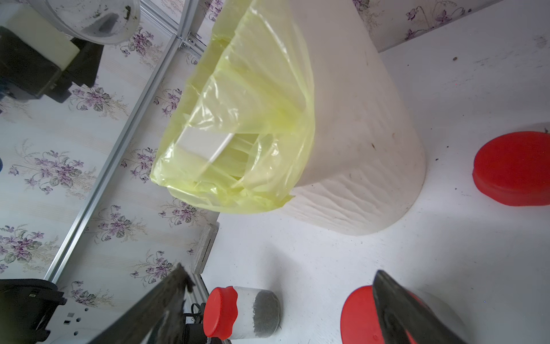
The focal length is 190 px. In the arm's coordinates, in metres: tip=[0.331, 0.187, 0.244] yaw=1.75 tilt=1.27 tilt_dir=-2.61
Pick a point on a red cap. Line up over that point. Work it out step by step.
Red cap: at (359, 325)
Spot straight below the gripper: (430, 309)
Offset right in the picture ≈ -0.020 m
Offset up in the picture ≈ -0.015 m
Picture right, in the arm's axes = (cos(yaw), sin(yaw)) = (cos(1.75), sin(1.75)) = (-0.178, 0.984)
Picture up, in the arm's axes = (-sin(yaw), cos(yaw)) = (-0.984, -0.178)
Move = offset right * picture right + offset up * picture up = -0.020 * (-0.178, 0.984) + (-0.015) * (-0.984, -0.178) = (0.018, -0.017) m
Goal = tip + move = (0.331, 0.187) + (0.018, -0.017) = (0.349, 0.170) m
Length of the move = sqrt(0.018^2 + (-0.017)^2) = 0.025 m
Lined up before moving (within 0.02 m)? 0.025 >= 0.02, so no
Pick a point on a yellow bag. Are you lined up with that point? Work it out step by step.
Yellow bag: at (247, 96)
Spot straight below the gripper: (430, 309)
Offset right in the picture ≈ 0.021 m, ignoring height (the point only appears left of the landing spot because of the viewpoint)
Offset up in the picture ≈ 0.080 m
Picture right, in the arm's axes = (cos(yaw), sin(yaw)) = (cos(1.75), sin(1.75)) = (-0.178, 0.984)
Picture up, in the arm's axes = (-sin(yaw), cos(yaw)) = (-0.984, -0.178)
Move = offset right * picture right + offset up * picture up = 0.021 * (-0.178, 0.984) + 0.080 * (-0.984, -0.178) = (-0.082, 0.006) m
Goal = tip + move = (0.331, 0.187) + (-0.082, 0.006) = (0.249, 0.193) m
Length of the move = sqrt((-0.082)^2 + 0.006^2) = 0.082 m
Lined up (within 0.02 m)? 0.082 >= 0.02, so no
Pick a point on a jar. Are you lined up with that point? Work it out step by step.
Jar: at (241, 311)
Spot straight below the gripper: (430, 309)
Offset right in the picture ≈ -0.249 m
Offset up in the picture ≈ 0.004 m
Picture right, in the arm's axes = (cos(yaw), sin(yaw)) = (cos(1.75), sin(1.75)) = (-0.178, 0.984)
Picture up, in the arm's axes = (-sin(yaw), cos(yaw)) = (-0.984, -0.178)
Move = offset right * picture right + offset up * picture up = -0.249 * (-0.178, 0.984) + 0.004 * (-0.984, -0.178) = (0.040, -0.246) m
Goal = tip + move = (0.331, 0.187) + (0.040, -0.246) = (0.371, -0.059) m
Length of the move = sqrt(0.040^2 + (-0.246)^2) = 0.249 m
Lined up (within 0.02 m)? 0.249 >= 0.02, so no
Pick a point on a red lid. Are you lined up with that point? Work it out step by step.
Red lid: at (220, 310)
Spot straight below the gripper: (430, 309)
Offset right in the picture ≈ -0.256 m
Offset up in the picture ≈ 0.004 m
Picture right, in the arm's axes = (cos(yaw), sin(yaw)) = (cos(1.75), sin(1.75)) = (-0.178, 0.984)
Picture up, in the arm's axes = (-sin(yaw), cos(yaw)) = (-0.984, -0.178)
Move = offset right * picture right + offset up * picture up = -0.256 * (-0.178, 0.984) + 0.004 * (-0.984, -0.178) = (0.042, -0.253) m
Goal = tip + move = (0.331, 0.187) + (0.042, -0.253) = (0.373, -0.066) m
Length of the move = sqrt(0.042^2 + (-0.253)^2) = 0.256 m
Lined up (within 0.02 m)? 0.256 >= 0.02, so no
